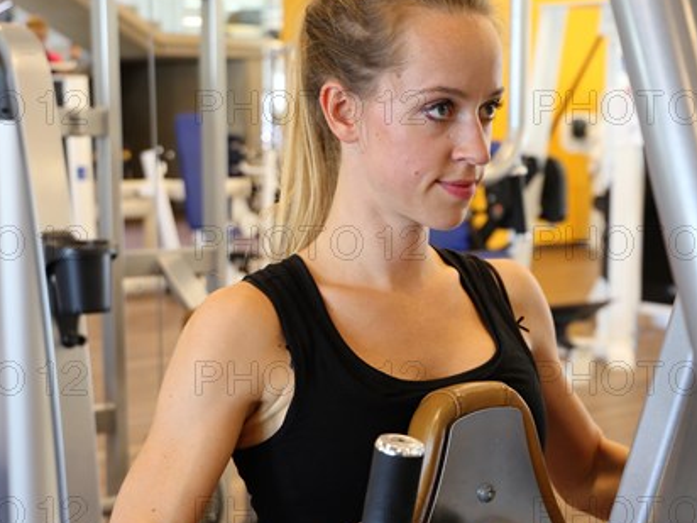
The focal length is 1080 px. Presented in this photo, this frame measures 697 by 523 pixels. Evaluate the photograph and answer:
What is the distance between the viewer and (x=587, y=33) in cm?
864

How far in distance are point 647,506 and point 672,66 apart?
216mm

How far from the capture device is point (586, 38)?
8683 mm

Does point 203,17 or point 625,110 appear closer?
point 203,17

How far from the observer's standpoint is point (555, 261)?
8524 mm

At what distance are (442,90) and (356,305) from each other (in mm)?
245

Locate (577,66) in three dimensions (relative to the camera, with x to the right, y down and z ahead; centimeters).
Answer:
(184, -156, 870)

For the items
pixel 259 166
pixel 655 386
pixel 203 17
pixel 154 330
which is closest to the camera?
pixel 655 386

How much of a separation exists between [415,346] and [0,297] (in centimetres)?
92

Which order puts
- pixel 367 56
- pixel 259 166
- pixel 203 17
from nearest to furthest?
pixel 367 56, pixel 203 17, pixel 259 166

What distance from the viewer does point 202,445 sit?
0.96 m

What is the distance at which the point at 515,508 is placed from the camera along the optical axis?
31.2 inches

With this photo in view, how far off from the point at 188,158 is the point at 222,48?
3.62 m

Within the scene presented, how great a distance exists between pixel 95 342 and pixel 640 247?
2.69 m

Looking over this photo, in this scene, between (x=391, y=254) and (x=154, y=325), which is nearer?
(x=391, y=254)

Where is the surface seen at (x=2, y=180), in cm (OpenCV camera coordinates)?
(-56, -13, 176)

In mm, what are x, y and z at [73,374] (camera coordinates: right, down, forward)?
(-450, 186, 1775)

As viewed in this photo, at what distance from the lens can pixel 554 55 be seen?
5.00 m

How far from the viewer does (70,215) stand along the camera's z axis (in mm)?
1806

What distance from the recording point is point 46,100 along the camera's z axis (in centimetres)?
179

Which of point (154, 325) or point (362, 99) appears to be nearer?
point (362, 99)

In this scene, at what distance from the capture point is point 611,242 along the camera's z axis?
206 inches

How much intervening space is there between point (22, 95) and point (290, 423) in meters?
0.99
